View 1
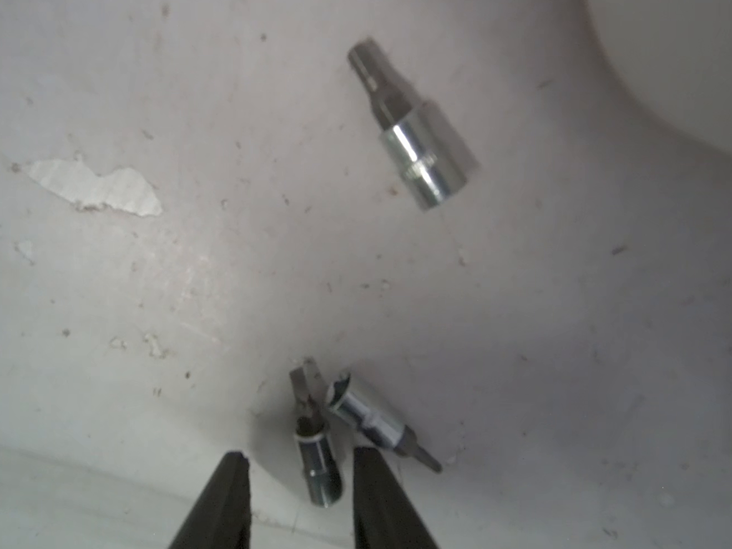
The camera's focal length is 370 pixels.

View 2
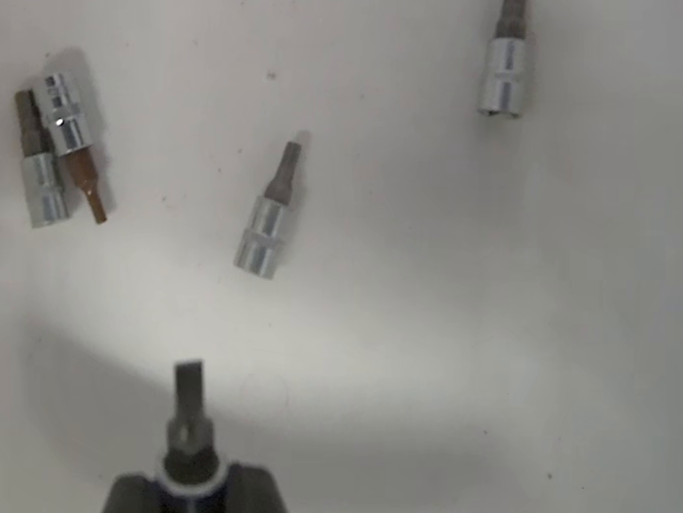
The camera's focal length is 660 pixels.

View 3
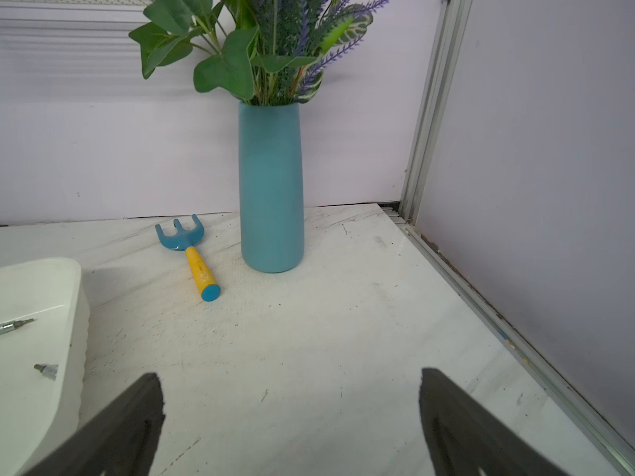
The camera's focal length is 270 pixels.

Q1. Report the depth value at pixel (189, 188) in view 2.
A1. 17.1 centimeters

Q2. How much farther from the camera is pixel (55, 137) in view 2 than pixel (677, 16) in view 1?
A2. 7.6 centimeters

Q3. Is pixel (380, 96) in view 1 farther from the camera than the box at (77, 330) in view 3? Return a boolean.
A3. False

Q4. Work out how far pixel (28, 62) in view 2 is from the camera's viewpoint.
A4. 15.7 centimeters

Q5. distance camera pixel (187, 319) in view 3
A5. 31.4 centimeters

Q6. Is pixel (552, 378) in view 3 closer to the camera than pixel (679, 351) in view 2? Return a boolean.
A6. False

